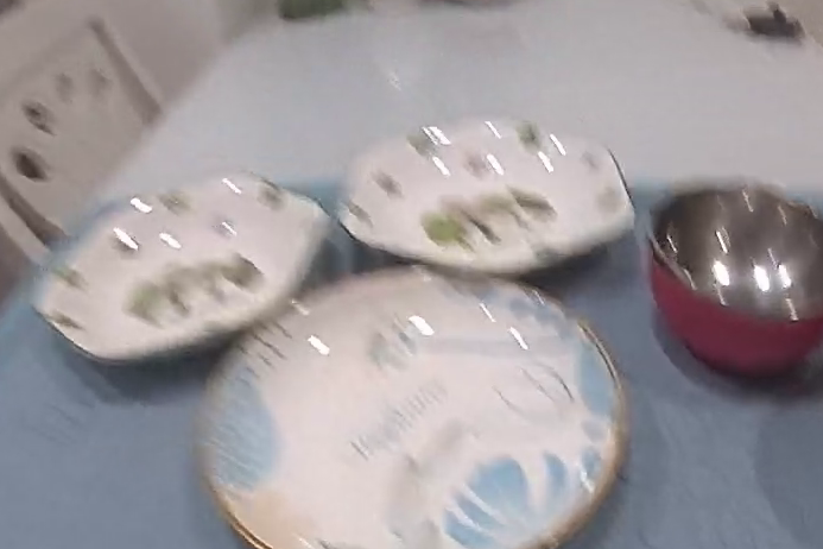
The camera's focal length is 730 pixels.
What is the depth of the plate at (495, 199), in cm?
47.6
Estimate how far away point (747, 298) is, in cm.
37.6
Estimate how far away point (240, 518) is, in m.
0.309
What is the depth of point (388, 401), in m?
0.376
